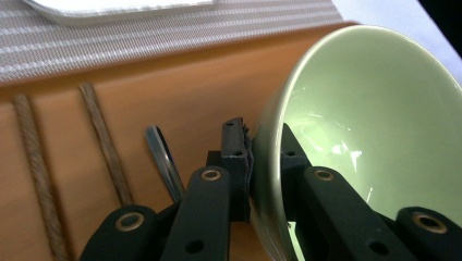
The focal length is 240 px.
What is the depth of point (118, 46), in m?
0.16
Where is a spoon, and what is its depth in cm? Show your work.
Location: (163, 163)
Edge pixels: (157, 167), (173, 160)
Apparent size = √((173 - 157)² + (167 - 160)²) = 17 px
Real size ≈ 1.0 cm
Distance = focal length × real size / apparent size = 240 × 1.0 / 17 = 14.1 cm
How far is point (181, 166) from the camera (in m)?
0.15
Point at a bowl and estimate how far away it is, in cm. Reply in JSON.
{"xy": [369, 125], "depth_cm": 16.9}
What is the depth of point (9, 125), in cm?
12.1
